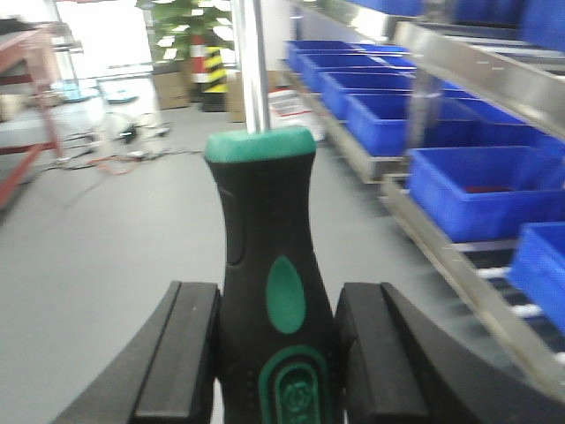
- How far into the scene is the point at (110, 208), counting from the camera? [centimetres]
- Approximately 230.4 cm.
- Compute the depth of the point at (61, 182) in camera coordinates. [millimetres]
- Around 2594 mm.
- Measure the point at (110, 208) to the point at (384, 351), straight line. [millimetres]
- Around 2395 mm.
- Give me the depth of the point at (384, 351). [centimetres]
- The camera is 9.2 cm from the point at (384, 351).
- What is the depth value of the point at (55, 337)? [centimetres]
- The point at (55, 337) sits about 156.0 cm away.
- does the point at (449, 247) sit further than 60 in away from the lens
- No.
